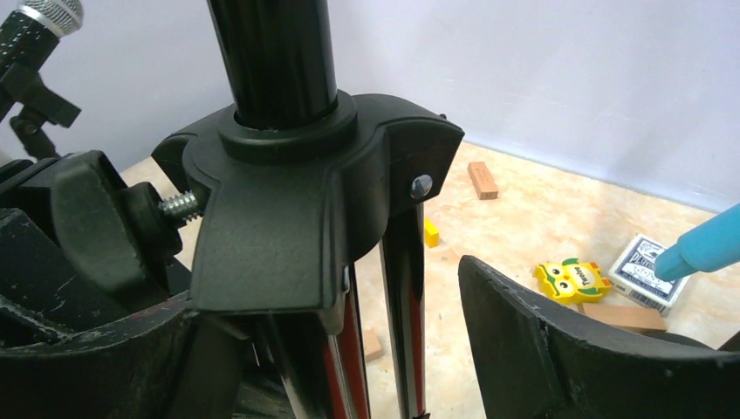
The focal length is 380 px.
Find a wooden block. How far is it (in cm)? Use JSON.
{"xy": [486, 189], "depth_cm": 54.3}
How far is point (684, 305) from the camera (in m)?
0.404
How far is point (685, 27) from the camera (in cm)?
44.2
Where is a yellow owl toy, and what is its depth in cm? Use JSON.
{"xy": [574, 284], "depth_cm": 41.0}
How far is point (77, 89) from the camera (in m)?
0.590
